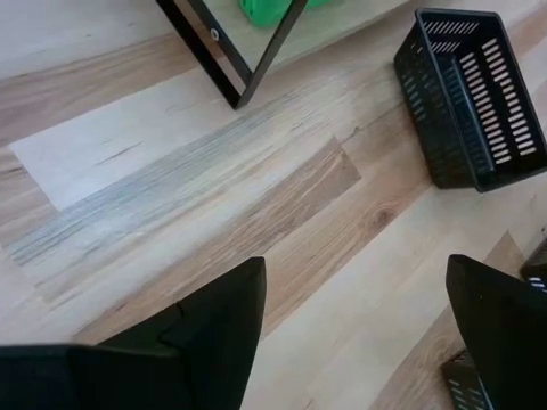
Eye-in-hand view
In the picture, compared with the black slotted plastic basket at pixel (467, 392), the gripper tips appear higher.
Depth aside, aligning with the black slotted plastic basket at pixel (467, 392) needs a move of 9.9 cm right and 17.0 cm down.
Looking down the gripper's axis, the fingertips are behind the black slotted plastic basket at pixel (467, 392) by 11.7 cm.
